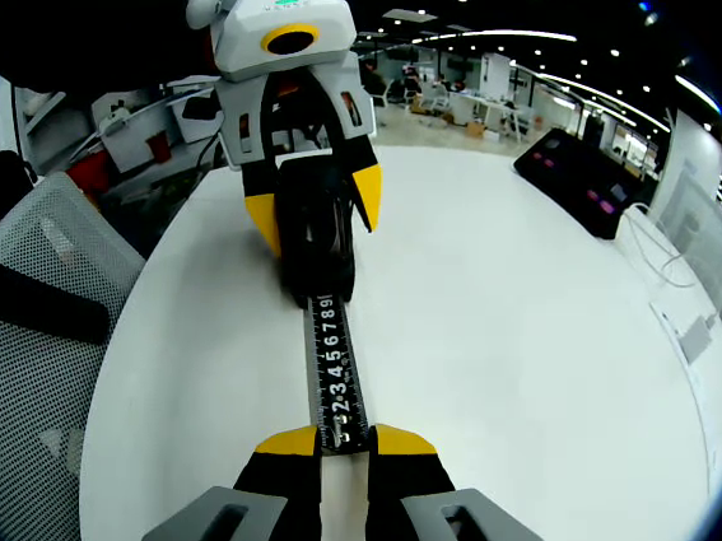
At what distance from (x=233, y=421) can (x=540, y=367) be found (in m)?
0.19

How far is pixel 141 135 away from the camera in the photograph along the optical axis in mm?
810

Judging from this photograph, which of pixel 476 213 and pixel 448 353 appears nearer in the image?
pixel 448 353

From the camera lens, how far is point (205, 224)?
0.28 meters

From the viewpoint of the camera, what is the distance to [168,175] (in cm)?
83.7

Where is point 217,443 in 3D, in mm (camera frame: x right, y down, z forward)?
(-77, 92, 108)

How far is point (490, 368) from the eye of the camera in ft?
0.47

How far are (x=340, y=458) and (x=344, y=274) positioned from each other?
110 millimetres

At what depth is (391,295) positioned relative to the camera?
18.9 centimetres

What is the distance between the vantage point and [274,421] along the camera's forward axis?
0.400 ft

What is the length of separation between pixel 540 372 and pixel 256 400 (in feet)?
0.58

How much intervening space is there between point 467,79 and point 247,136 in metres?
5.45

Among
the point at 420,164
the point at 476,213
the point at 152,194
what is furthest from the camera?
the point at 152,194

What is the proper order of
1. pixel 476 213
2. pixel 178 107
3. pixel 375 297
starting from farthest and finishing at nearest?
pixel 178 107 > pixel 476 213 > pixel 375 297

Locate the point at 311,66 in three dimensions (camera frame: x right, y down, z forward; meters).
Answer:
(-0.029, -0.133, 0.137)

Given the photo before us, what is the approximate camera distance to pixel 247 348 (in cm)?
15.7

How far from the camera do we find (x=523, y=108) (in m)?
3.18

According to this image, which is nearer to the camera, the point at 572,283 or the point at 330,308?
the point at 330,308

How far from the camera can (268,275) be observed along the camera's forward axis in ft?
0.69

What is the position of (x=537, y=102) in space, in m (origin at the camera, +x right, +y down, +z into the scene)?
(3.209, -3.096, 3.385)

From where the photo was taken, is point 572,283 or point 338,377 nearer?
point 338,377

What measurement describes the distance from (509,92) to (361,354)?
5.46 metres

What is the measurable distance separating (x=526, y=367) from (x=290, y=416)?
0.481ft
